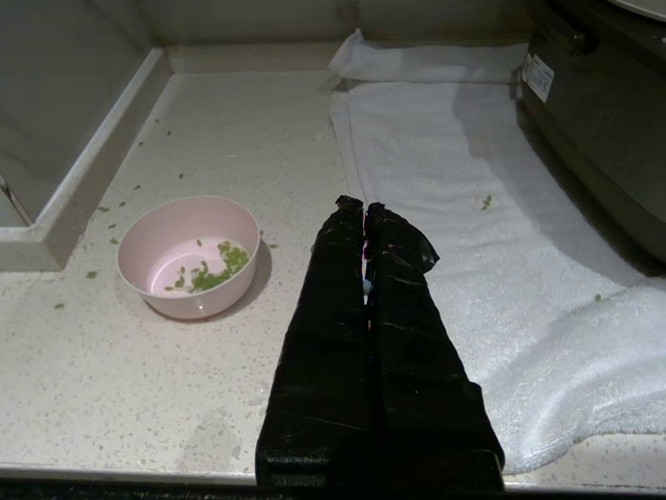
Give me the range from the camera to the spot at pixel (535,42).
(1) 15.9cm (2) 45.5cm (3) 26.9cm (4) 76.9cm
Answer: (2) 45.5cm
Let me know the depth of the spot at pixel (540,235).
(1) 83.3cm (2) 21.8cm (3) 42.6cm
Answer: (3) 42.6cm
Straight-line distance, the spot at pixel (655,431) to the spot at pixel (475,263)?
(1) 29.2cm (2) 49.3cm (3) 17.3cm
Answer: (3) 17.3cm
